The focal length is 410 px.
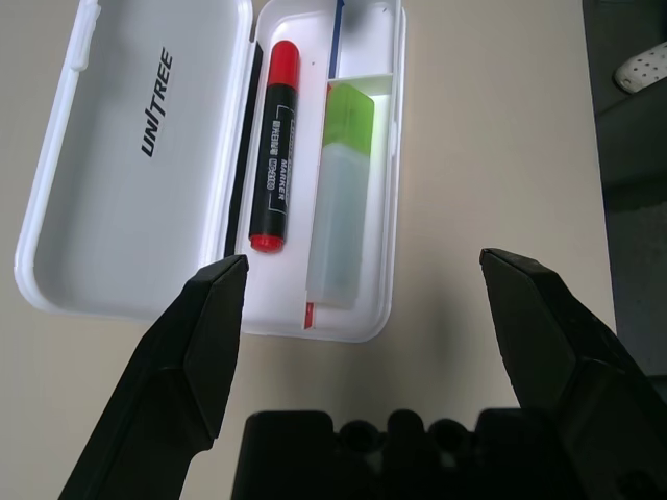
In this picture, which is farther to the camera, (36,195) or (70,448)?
(70,448)

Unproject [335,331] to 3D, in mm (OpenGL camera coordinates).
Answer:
(1, -39, -200)

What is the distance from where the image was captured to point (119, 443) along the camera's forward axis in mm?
64

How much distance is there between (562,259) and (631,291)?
2.662ft

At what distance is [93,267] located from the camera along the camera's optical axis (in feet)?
0.515

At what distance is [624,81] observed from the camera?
917 millimetres

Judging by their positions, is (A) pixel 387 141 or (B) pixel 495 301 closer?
(B) pixel 495 301

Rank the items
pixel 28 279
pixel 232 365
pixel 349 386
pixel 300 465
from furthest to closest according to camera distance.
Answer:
pixel 349 386 > pixel 28 279 > pixel 232 365 > pixel 300 465

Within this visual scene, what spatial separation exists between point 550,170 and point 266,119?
14.7cm

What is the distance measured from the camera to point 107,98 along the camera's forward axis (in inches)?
6.46

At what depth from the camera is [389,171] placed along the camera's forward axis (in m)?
0.212

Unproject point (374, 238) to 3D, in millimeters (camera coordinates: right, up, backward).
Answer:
(20, 7, -207)

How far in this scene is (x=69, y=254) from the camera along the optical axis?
0.148 metres

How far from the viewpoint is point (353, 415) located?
19.0 centimetres

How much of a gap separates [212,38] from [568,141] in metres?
0.190

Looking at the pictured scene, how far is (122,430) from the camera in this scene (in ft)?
0.215

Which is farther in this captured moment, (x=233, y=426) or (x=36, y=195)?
(x=233, y=426)

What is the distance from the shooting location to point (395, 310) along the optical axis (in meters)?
0.197

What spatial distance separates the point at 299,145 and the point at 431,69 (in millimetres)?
84

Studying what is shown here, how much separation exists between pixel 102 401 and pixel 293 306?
0.120 meters

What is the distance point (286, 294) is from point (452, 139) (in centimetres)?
11.7

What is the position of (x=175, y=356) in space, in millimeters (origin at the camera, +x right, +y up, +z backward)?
(-30, -20, -78)

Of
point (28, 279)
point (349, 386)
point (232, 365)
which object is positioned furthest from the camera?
point (349, 386)
